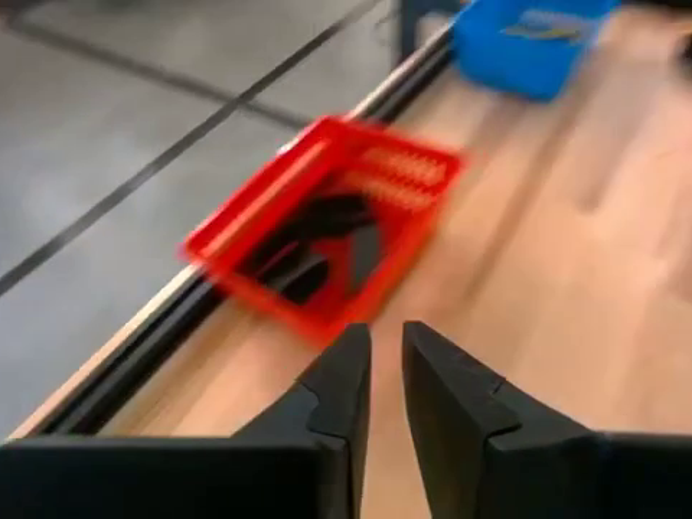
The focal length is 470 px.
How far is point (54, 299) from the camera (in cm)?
144.2
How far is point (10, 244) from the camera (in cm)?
162.1
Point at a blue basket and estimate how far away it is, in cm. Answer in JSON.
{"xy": [509, 43], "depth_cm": 38.7}
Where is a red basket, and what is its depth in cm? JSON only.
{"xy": [346, 157], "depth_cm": 34.5}
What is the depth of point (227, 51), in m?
2.378
